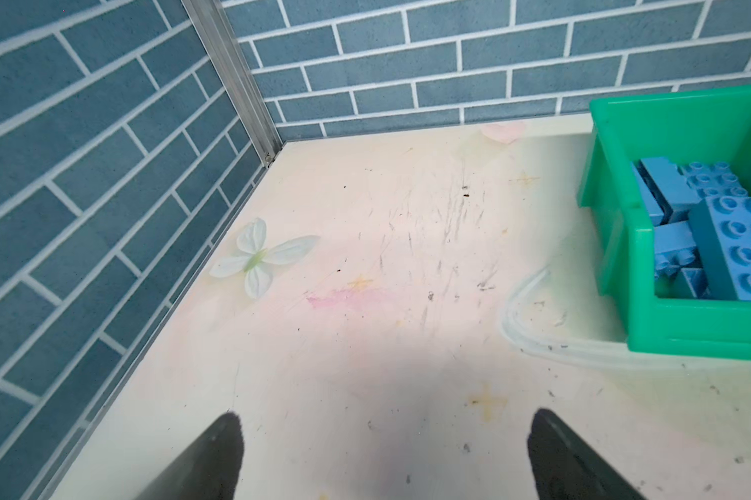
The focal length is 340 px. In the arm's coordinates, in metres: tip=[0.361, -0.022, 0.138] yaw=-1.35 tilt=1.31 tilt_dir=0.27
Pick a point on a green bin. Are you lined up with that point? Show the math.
Green bin: at (727, 345)
Spot straight below the gripper: below the image
Error right in the image ~ 0.170 m
Error up in the image ~ 0.056 m
Image right, in the arm's axes = (cos(yaw), sin(yaw)) = (cos(-1.35), sin(-1.35)) = (0.219, -0.976)
Image up, in the arm's axes = (-sin(yaw), cos(yaw)) = (0.976, 0.219)
Move = error right * image right + error up * image up = 0.170 * (0.219, -0.976) + 0.056 * (0.976, 0.219) = (0.092, -0.154) m
Goal = tip + move = (0.361, -0.022) + (0.092, -0.154) = (0.453, -0.176) m
Length of the move = sqrt(0.092**2 + (-0.154)**2) = 0.179 m
Lined up (within 0.02 m)? 0.179 >= 0.02, so no
